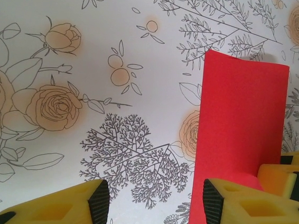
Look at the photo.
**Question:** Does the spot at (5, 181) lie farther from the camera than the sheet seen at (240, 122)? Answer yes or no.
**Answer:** no

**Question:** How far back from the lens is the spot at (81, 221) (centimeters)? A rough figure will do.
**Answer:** 6 cm

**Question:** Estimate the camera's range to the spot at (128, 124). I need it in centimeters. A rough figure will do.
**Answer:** 14 cm

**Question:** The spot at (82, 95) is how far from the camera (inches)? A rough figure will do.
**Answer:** 5 in

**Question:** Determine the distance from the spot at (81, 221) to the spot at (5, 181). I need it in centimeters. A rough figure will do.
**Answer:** 7 cm

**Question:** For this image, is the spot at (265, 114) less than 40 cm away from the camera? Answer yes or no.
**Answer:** yes

